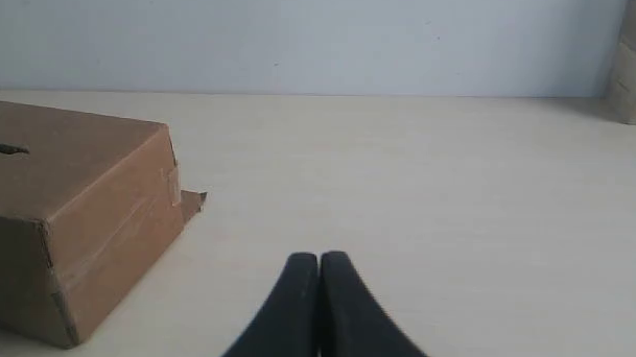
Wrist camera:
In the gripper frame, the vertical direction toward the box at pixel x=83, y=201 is down.
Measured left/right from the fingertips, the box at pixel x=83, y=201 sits 0.146 m left.
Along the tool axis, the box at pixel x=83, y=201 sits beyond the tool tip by 0.199 m.
